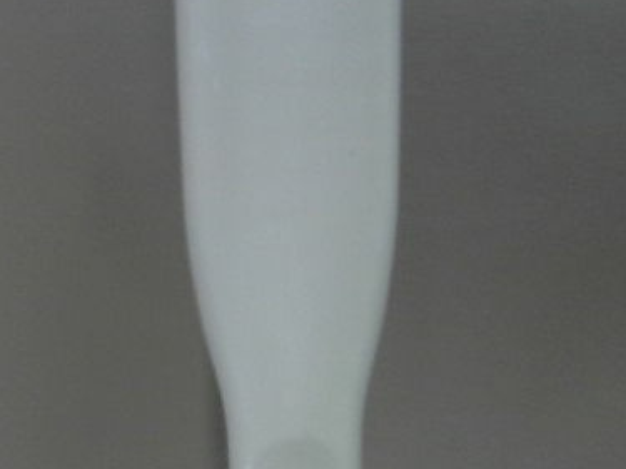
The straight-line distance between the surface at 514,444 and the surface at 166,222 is 16 centimetres.
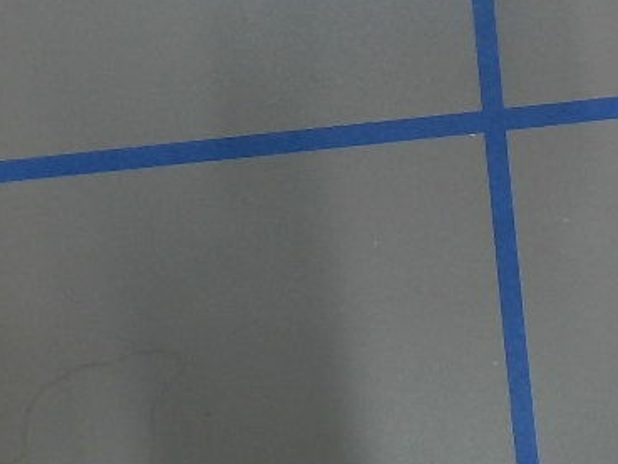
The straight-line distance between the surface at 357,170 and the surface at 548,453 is 15 centimetres.
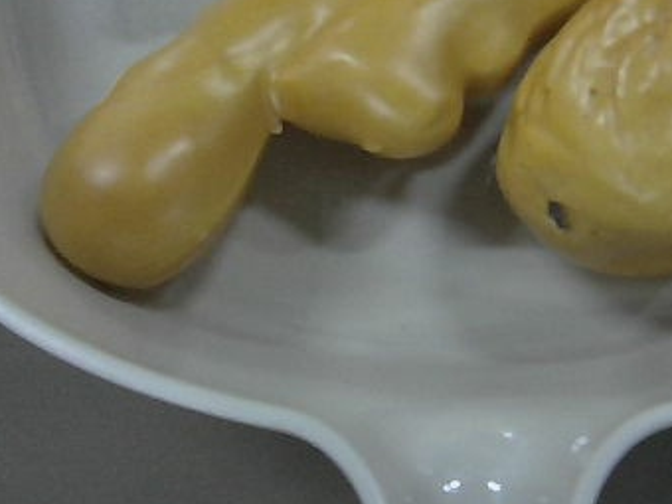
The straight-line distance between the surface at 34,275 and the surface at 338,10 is 7 centimetres.
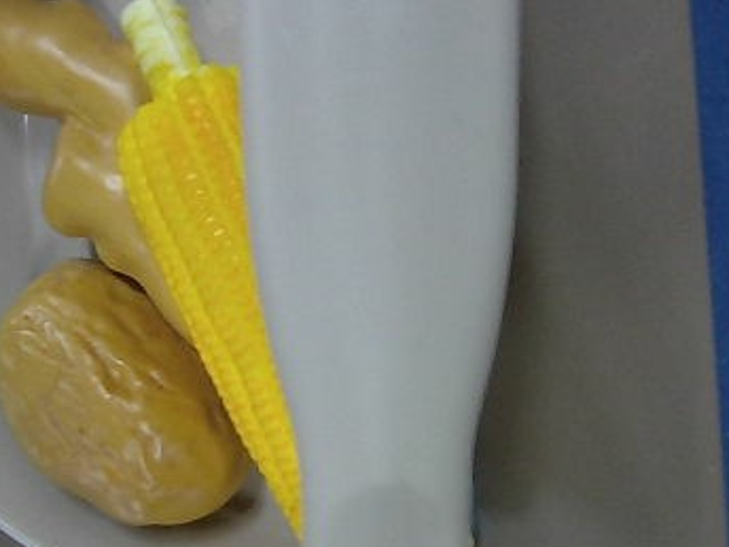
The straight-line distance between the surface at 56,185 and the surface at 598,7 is 16 centimetres.
